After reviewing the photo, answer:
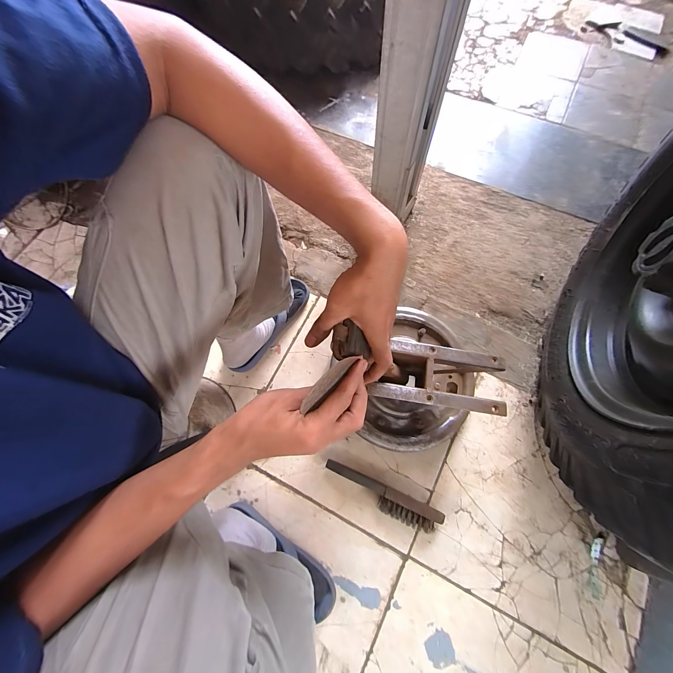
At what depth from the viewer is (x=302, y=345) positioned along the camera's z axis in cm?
65.9

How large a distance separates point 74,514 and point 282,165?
13.34 inches

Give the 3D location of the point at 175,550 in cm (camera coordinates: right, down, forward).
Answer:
(-16.5, 21.9, 29.1)

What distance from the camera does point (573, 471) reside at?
401 millimetres

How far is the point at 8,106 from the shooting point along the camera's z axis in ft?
0.514

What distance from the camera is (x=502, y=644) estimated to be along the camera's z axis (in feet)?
1.594

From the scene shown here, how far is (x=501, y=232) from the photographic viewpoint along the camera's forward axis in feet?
2.417

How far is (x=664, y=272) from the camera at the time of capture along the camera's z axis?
0.336 metres

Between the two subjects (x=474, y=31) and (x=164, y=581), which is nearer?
(x=164, y=581)

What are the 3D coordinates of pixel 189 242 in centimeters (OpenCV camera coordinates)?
(-14.1, -9.0, 27.1)

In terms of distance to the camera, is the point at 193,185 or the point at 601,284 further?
the point at 601,284

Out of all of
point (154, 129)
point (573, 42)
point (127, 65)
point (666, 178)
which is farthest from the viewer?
point (573, 42)

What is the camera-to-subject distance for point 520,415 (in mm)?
603

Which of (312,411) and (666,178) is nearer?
(312,411)

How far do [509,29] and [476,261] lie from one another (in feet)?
3.061

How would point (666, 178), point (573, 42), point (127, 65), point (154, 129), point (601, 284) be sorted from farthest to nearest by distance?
point (573, 42) → point (601, 284) → point (666, 178) → point (154, 129) → point (127, 65)

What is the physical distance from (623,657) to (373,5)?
4.971 ft

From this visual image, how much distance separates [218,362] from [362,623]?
22.64 inches

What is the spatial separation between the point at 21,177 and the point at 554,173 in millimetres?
1054

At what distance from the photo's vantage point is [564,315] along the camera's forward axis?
1.890ft

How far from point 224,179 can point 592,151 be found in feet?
3.439

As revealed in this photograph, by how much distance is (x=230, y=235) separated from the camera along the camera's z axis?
281mm

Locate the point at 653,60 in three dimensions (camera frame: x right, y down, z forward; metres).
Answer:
(1.003, -0.873, 0.896)
